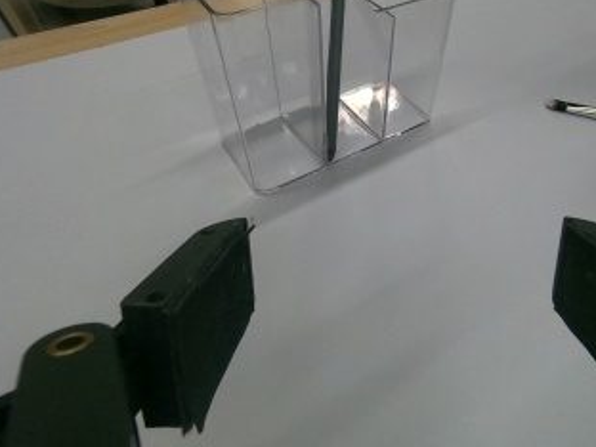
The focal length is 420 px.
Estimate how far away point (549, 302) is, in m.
0.196
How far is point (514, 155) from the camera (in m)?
0.260
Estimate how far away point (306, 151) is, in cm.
22.9
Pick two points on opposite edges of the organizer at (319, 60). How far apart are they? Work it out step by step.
True size ≈ 13.0 cm
Opposite edges: (209, 90), (434, 90)
Size in the image = 434 − 209 = 225 px
